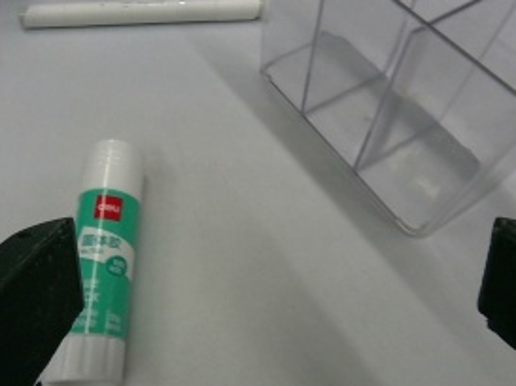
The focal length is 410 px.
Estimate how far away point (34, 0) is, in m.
0.263
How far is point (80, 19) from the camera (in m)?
0.243
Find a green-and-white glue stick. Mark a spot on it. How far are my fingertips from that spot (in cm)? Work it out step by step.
Where the fingertips would meet: pixel (273, 226), depth ≈ 11.2 cm
Green-and-white glue stick: pixel (104, 260), depth ≈ 15.1 cm
Forward = object depth − fingertip depth = 15.1 − 11.2 = 3.9 cm
Right of the fingertips ≈ -5.9 cm
Down from the fingertips ≈ 1.5 cm
Distance = √(forward² + right² + down²) = √(3.9² + (-5.9)² + 1.5²) = 7.2 cm
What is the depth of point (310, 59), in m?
0.180
